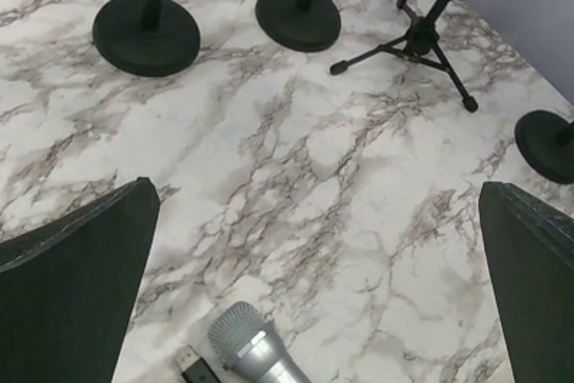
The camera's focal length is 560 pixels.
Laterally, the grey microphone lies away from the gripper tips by 0.066 m left.
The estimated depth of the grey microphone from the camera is 0.416 m.
